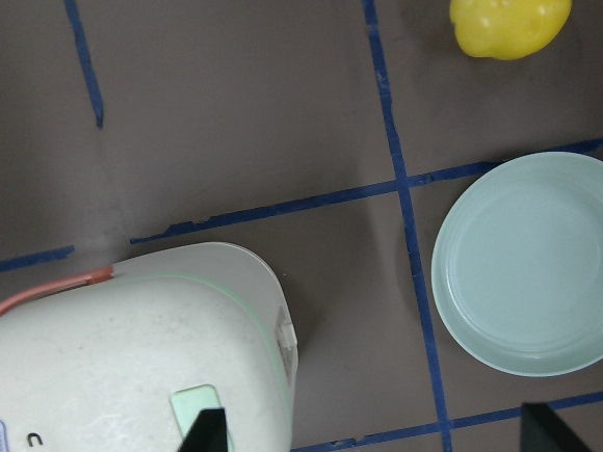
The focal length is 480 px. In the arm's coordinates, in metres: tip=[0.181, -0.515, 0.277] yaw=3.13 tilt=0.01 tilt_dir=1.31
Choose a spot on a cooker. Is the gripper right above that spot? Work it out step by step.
Cooker: at (135, 376)
Spot straight below the gripper: (349, 266)
Offset right in the image ≈ -0.122 m
Offset up in the image ≈ -0.026 m
Image right, in the arm's axes = (cos(yaw), sin(yaw)) = (cos(3.13), sin(3.13)) = (-1.000, 0.012)
Image up, in the arm's axes = (-sin(yaw), cos(yaw)) = (-0.012, -1.000)
Move = offset right · image right + offset up · image up = -0.122 · (-1.000, 0.012) + (-0.026) · (-0.012, -1.000) = (0.122, 0.025) m
New position = tip + move = (0.181, -0.515) + (0.122, 0.025) = (0.303, -0.490) m
Distance to move = √(0.122² + 0.025²) = 0.125 m
Lined up (within 0.02 m)? 0.125 ≥ 0.02, so no
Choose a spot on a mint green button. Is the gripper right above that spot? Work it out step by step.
Mint green button: at (193, 399)
Spot straight below the gripper: (349, 266)
Offset right in the image ≈ -0.091 m
Offset up in the image ≈ -0.040 m
Image right, in the arm's axes = (cos(yaw), sin(yaw)) = (cos(3.13), sin(3.13)) = (-1.000, 0.012)
Image up, in the arm's axes = (-sin(yaw), cos(yaw)) = (-0.012, -1.000)
Move = offset right · image right + offset up · image up = -0.091 · (-1.000, 0.012) + (-0.040) · (-0.012, -1.000) = (0.091, 0.039) m
New position = tip + move = (0.181, -0.515) + (0.091, 0.039) = (0.272, -0.476) m
Distance to move = √(0.091² + 0.039²) = 0.099 m
Lined up (within 0.02 m)? 0.099 ≥ 0.02, so no
